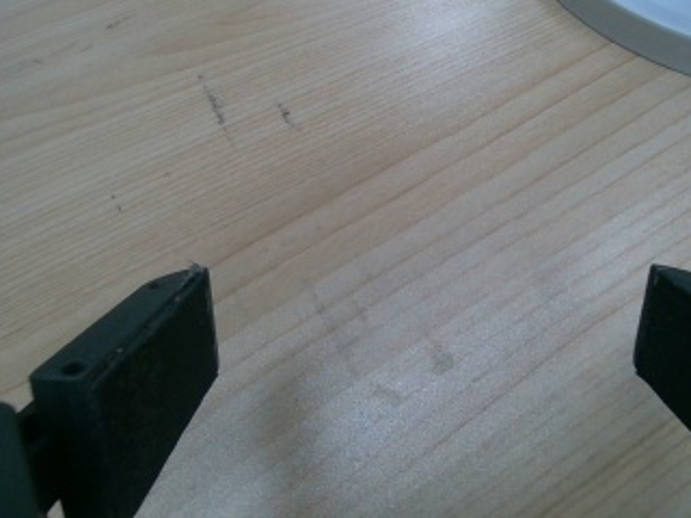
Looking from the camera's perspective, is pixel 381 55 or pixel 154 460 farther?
pixel 381 55

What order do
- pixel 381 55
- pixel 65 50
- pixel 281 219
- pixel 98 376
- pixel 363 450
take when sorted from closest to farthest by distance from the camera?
pixel 98 376 < pixel 363 450 < pixel 281 219 < pixel 381 55 < pixel 65 50

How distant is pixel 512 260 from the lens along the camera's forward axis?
0.433 feet

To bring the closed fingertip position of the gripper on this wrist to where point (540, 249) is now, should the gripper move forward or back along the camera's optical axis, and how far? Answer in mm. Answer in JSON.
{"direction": "forward", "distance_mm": 20}

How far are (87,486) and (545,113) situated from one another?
0.16 m

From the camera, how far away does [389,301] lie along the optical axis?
132 millimetres

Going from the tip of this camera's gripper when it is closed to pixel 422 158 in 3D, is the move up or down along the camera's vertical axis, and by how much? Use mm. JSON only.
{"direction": "up", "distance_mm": 41}

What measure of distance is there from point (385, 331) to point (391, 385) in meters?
0.01

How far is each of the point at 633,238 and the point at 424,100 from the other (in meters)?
0.08

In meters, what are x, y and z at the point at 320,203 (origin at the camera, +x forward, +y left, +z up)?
(0.151, 0.008, 0.018)

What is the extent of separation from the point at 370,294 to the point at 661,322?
0.07m

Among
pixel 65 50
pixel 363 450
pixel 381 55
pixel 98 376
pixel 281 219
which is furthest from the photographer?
pixel 65 50

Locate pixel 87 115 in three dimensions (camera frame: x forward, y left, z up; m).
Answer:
(0.184, 0.098, 0.055)

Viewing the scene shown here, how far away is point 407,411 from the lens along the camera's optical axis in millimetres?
118

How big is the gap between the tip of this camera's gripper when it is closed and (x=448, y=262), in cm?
2.7

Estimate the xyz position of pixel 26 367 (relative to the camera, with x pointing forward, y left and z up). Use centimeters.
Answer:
(14.0, 9.1, -3.1)

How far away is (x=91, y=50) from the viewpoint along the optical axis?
0.20m

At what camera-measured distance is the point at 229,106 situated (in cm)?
17.6

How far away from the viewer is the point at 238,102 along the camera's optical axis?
176 millimetres

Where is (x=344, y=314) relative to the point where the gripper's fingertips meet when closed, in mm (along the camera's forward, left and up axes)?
(20, 17, -8)

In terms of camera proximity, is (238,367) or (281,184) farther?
(281,184)

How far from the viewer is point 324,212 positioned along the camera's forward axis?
5.86 inches

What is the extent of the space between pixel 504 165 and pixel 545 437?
8.2cm

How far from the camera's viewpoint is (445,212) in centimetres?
14.2

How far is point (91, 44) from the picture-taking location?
204 millimetres

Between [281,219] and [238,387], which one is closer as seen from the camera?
[238,387]

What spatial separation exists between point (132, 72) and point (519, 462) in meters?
0.20
